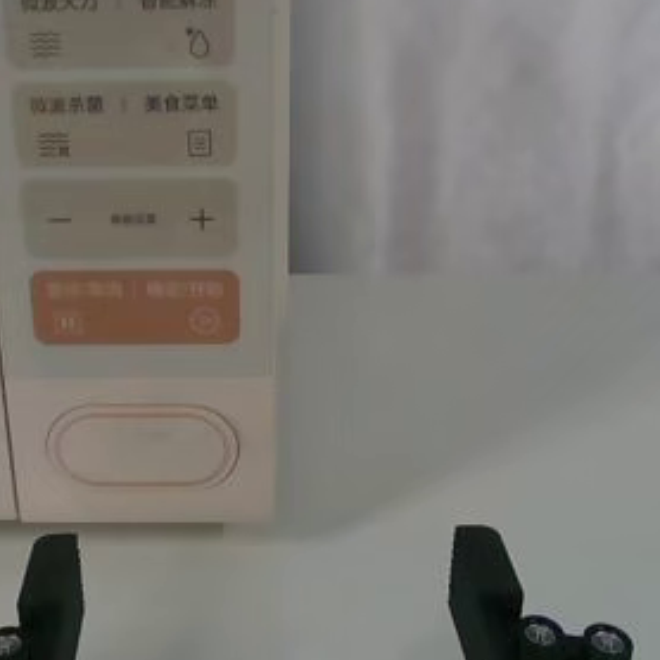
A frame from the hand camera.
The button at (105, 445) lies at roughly 11.1 inches from the camera.
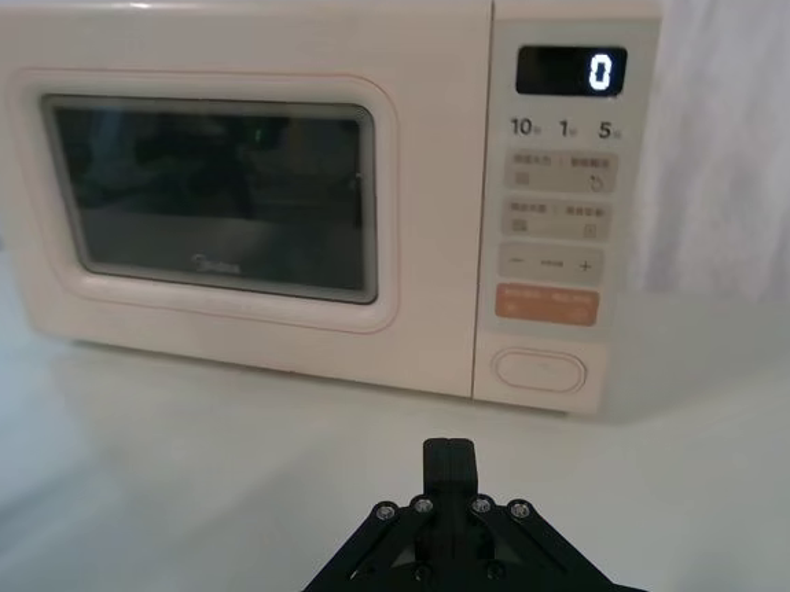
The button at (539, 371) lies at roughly 13.2 inches from the camera.
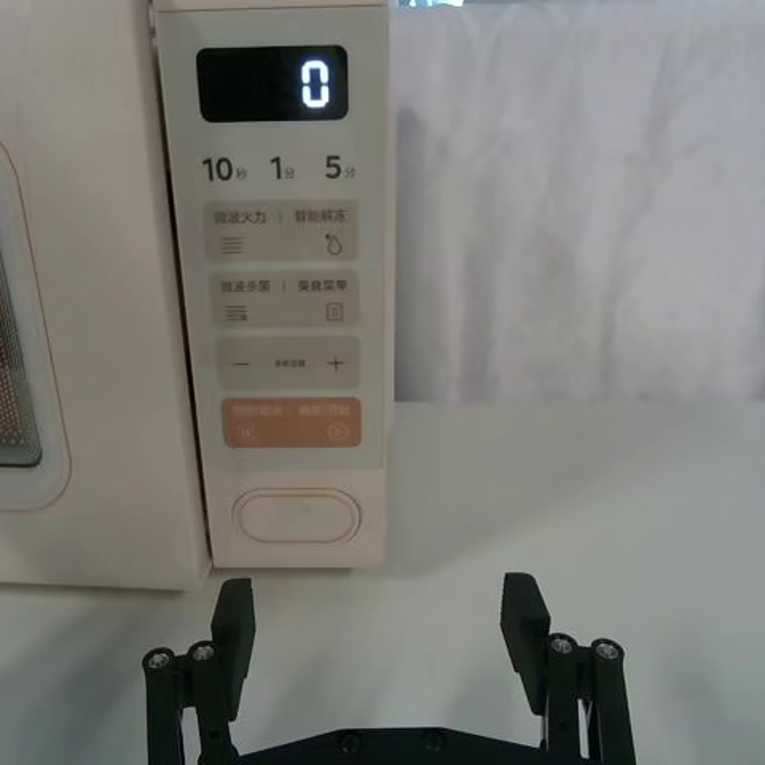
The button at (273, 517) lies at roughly 11.1 inches from the camera.
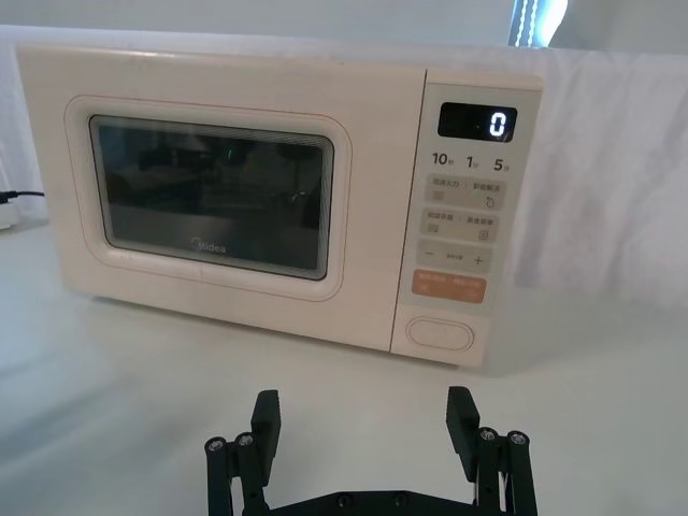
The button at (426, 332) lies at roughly 14.5 inches from the camera.
